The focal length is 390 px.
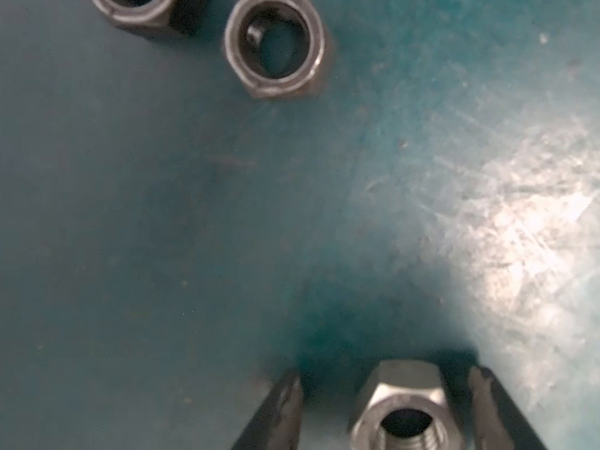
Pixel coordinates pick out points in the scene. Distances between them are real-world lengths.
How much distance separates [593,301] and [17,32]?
0.142 m

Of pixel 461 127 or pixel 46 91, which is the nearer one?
pixel 461 127

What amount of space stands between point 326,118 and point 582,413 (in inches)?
3.50

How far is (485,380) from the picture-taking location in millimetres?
84

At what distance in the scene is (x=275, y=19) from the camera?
0.274 feet

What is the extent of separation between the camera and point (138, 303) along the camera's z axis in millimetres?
106

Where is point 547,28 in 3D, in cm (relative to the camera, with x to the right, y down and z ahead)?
(5.3, -3.9, 7.1)

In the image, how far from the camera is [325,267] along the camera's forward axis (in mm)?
93

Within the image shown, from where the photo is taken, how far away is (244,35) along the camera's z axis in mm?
80

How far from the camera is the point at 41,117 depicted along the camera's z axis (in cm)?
10.2

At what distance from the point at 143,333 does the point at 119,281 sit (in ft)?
0.042

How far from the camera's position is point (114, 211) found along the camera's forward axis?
10.2 centimetres

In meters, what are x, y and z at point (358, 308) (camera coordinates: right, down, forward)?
(0.014, 0.018, 0.094)

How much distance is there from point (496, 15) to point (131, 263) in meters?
0.099

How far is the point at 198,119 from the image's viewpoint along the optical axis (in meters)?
0.093

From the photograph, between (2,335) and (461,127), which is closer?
(461,127)

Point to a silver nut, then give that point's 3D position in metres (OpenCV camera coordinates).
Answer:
[404,431], at (0.026, 0.046, 0.096)
